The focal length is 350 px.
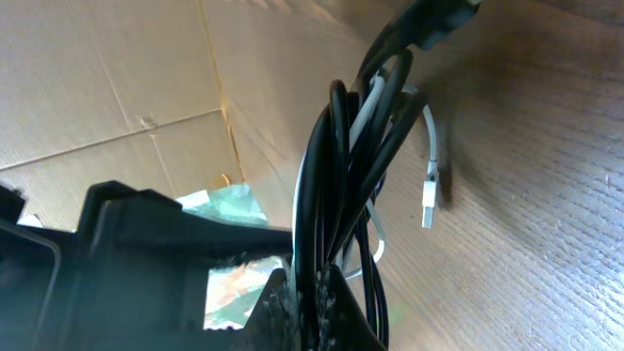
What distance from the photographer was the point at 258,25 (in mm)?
379

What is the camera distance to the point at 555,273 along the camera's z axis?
13.0 cm

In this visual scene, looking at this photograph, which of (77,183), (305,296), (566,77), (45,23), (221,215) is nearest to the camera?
(305,296)

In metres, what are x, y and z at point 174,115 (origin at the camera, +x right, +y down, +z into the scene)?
(-0.315, -0.139, 0.780)

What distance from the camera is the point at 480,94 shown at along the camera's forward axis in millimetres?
135

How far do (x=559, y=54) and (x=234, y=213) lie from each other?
3.035 feet

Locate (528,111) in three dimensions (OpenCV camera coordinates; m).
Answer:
(0.073, -0.022, 0.119)

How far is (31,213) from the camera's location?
74.7 cm

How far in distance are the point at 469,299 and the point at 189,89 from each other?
2.393 ft

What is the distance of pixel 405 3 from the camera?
0.156 m

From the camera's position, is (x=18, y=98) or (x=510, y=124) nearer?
(x=510, y=124)

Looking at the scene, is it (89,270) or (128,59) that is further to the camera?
(128,59)

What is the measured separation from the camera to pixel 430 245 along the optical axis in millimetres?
202

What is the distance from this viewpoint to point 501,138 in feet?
0.435

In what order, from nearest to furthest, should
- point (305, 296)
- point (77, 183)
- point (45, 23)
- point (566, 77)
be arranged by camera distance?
point (305, 296)
point (566, 77)
point (45, 23)
point (77, 183)

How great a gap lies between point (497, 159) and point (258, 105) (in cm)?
40.9

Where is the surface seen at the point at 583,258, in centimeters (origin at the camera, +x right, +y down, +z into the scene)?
(9.0, 2.7, 11.8)

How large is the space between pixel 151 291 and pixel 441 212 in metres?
0.143

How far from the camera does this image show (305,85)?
0.996 feet

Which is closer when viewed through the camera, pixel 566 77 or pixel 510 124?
pixel 566 77

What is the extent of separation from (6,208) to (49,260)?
0.076 ft

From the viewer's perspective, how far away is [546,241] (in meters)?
0.129

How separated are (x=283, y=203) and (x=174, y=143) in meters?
0.407
